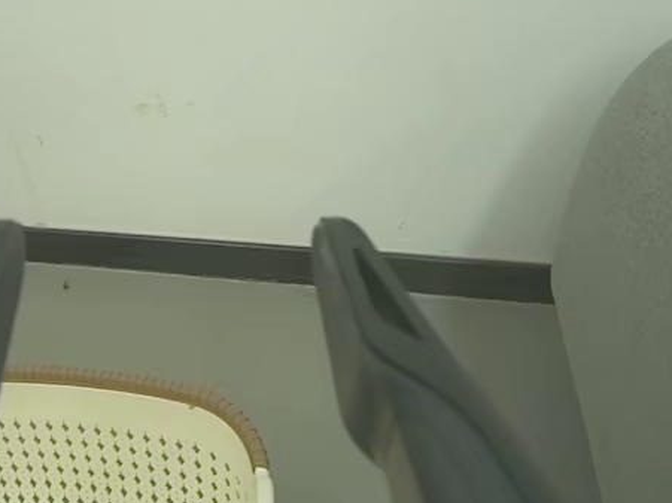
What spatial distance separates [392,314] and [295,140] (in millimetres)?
589

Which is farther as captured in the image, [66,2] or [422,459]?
[66,2]

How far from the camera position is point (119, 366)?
2.275ft

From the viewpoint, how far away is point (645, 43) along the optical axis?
594 mm

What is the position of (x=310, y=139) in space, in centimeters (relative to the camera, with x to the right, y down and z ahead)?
(-2.5, -10.5, 67.6)

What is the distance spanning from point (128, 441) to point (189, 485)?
0.183ft

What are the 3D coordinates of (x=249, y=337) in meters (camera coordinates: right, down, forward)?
(-0.088, 0.085, 0.728)

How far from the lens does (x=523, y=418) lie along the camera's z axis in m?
0.662

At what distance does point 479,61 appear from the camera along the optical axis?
0.615 m

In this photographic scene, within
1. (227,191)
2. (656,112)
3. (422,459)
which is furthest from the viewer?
(227,191)

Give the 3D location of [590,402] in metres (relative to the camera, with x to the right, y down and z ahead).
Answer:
(0.161, 0.097, 0.514)

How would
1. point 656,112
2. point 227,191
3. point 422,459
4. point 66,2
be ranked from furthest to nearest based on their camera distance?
point 227,191 > point 66,2 > point 656,112 > point 422,459

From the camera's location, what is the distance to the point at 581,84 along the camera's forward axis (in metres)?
0.620

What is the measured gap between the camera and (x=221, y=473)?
51.1cm

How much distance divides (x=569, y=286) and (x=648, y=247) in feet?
0.452

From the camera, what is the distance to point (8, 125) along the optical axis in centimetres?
69.5

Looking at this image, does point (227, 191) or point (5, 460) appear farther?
point (227, 191)

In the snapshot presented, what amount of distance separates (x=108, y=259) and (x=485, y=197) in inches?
15.91

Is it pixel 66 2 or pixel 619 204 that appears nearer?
pixel 619 204

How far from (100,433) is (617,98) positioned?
44.0 centimetres

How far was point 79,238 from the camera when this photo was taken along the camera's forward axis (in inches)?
30.66

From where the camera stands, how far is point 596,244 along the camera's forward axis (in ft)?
1.738

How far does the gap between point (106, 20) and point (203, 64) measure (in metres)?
0.095
